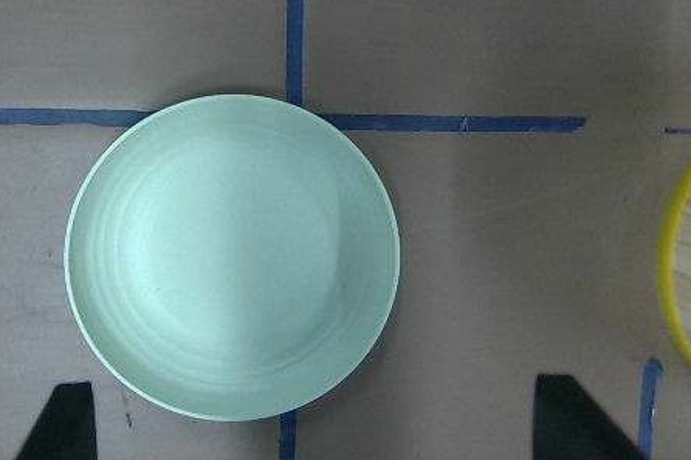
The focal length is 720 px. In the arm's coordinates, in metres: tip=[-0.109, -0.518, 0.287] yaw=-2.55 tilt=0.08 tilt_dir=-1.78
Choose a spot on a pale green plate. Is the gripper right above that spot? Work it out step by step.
Pale green plate: pixel (234, 248)
Spot straight below the gripper: (249, 209)
Error right in the picture ≈ -0.010 m
Error up in the picture ≈ -0.024 m
Picture right, in the arm's axes = (cos(yaw), sin(yaw)) = (cos(-2.55), sin(-2.55)) = (-0.830, -0.558)
Picture up, in the arm's axes = (-sin(yaw), cos(yaw)) = (0.558, -0.830)
Move = error right × picture right + error up × picture up = -0.010 × (-0.830, -0.558) + (-0.024) × (0.558, -0.830) = (-0.005, 0.026) m
New position = tip + move = (-0.109, -0.518) + (-0.005, 0.026) = (-0.114, -0.492) m
Distance to move = √((-0.005)² + 0.026²) = 0.026 m
Lined up (within 0.02 m)? 0.026 ≥ 0.02, so no
